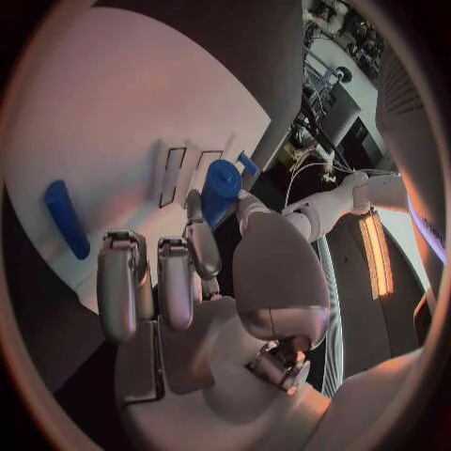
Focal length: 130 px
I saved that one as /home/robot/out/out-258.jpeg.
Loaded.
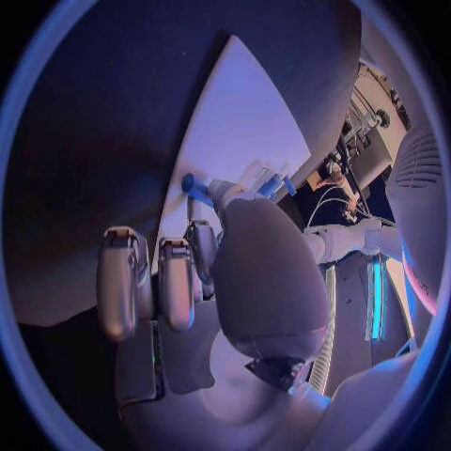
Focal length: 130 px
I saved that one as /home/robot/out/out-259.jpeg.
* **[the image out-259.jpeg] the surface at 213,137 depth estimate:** 92 mm.
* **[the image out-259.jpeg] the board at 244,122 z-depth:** 96 mm.
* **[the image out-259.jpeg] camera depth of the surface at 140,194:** 95 mm.
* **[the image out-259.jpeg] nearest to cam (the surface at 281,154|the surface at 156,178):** The surface at 156,178.
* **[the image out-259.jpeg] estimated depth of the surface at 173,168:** 97 mm.
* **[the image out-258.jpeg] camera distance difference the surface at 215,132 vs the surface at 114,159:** 74 mm.
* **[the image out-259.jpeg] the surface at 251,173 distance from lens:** 169 mm.
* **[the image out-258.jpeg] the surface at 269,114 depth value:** 227 mm.
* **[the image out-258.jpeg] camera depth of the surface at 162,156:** 91 mm.
